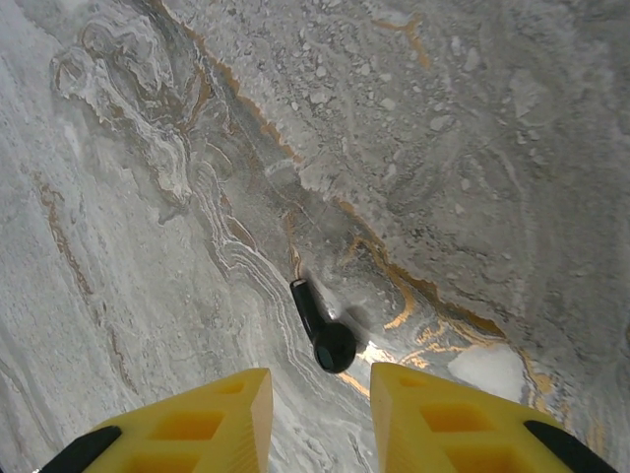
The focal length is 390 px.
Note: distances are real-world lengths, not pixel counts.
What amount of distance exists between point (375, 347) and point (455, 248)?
0.135ft

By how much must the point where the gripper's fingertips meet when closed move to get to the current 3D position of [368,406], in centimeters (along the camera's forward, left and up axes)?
(3.4, -1.6, -2.1)

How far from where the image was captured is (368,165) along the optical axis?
0.116 meters

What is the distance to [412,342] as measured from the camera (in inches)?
4.63

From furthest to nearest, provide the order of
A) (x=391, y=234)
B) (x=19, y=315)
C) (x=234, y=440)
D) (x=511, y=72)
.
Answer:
(x=19, y=315)
(x=391, y=234)
(x=511, y=72)
(x=234, y=440)

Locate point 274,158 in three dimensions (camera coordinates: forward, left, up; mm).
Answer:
(131, 14, 27)

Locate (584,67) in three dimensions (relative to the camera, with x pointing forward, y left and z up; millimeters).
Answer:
(89, -62, 39)

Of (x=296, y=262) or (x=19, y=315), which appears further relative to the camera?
(x=19, y=315)

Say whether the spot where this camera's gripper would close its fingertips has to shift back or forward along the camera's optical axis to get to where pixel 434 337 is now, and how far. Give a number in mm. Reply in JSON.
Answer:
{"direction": "forward", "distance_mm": 21}

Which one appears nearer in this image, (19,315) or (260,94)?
(260,94)

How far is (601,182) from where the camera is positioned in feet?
0.296

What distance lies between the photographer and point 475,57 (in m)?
0.099

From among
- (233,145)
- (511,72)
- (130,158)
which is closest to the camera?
(511,72)

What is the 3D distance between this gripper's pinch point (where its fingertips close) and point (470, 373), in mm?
47

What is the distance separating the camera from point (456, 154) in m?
0.104

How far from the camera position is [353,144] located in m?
0.118

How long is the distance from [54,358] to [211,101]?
0.181 metres

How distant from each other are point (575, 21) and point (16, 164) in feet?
0.837

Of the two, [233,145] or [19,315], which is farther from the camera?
[19,315]

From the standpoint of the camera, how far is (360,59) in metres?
0.113

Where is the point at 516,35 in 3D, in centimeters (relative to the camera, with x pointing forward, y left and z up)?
(9.4, -4.9, 5.0)

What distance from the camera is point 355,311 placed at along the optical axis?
125 mm

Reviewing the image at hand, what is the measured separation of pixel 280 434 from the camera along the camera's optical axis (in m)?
0.147

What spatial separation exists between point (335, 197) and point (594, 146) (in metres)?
0.069

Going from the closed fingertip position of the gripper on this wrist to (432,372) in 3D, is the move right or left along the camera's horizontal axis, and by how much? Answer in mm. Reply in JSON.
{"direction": "right", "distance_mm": 34}

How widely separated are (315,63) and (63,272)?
0.173 metres
